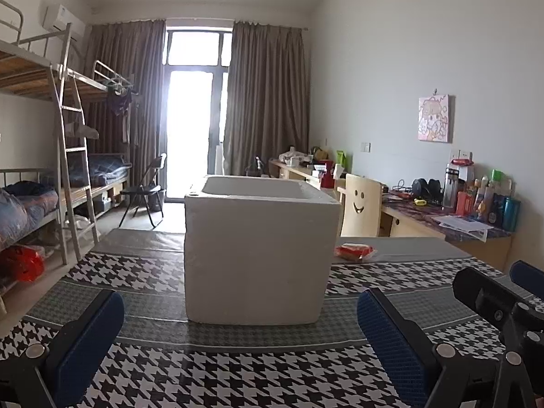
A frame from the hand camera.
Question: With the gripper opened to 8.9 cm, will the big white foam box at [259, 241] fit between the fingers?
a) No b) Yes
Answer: a

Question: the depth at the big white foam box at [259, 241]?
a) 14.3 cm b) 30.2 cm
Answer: b

